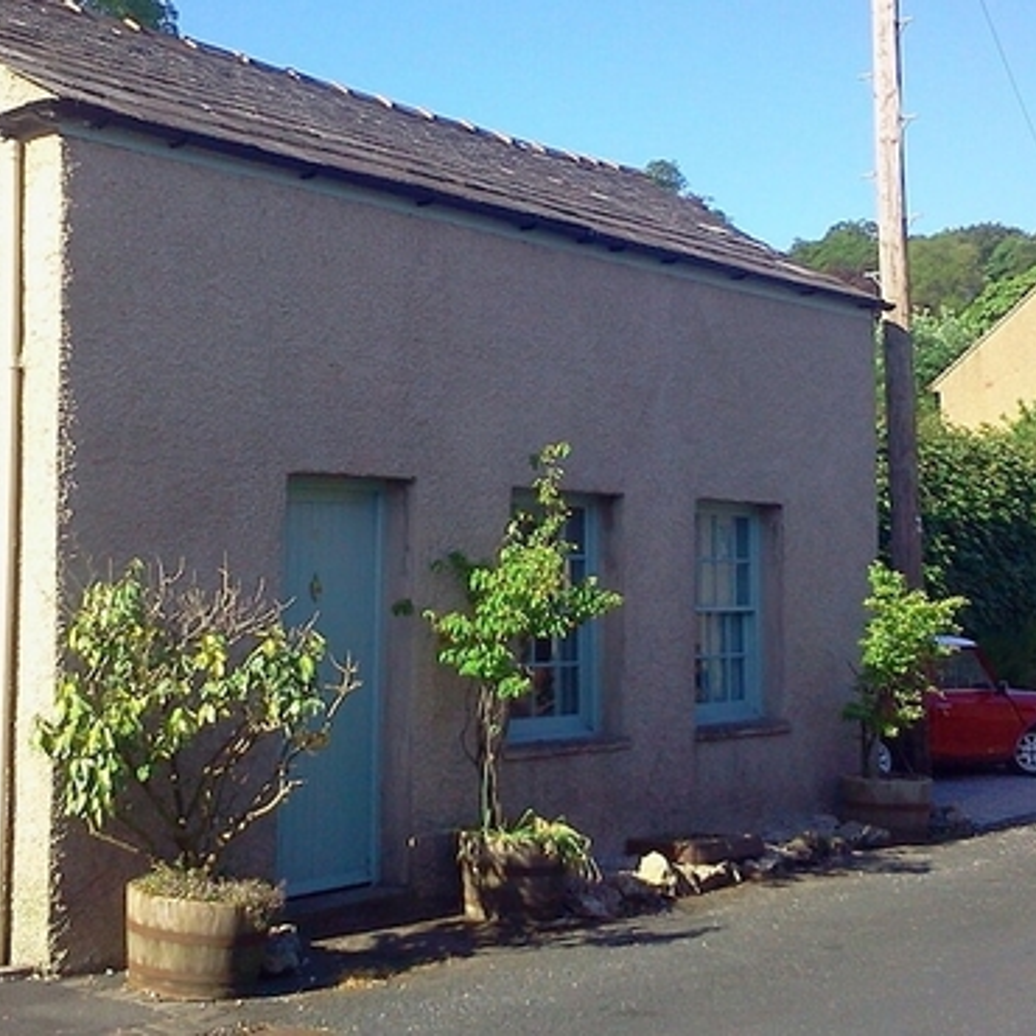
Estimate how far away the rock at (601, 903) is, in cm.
994.5
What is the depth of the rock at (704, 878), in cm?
1095.7
